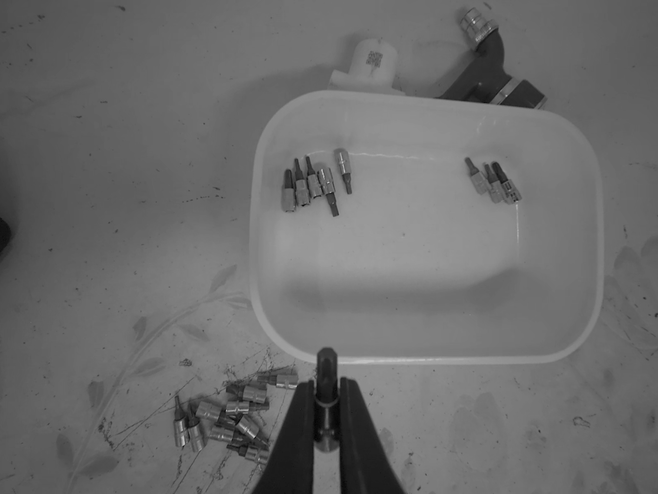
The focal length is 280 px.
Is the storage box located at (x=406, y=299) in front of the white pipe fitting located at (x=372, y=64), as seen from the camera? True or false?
false
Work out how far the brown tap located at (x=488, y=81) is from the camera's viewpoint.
Approximately 236 mm.
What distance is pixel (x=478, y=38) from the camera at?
243 mm.
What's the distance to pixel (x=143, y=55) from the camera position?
Estimated at 228 mm.
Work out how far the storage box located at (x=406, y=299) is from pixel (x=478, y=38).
Estimated: 225 mm.
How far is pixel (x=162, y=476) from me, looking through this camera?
I'd estimate 224 mm.
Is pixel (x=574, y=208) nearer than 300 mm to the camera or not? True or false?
true
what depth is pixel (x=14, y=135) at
That's 216 mm.
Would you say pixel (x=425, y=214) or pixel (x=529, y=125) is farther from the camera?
Pixel (x=425, y=214) lies farther out.
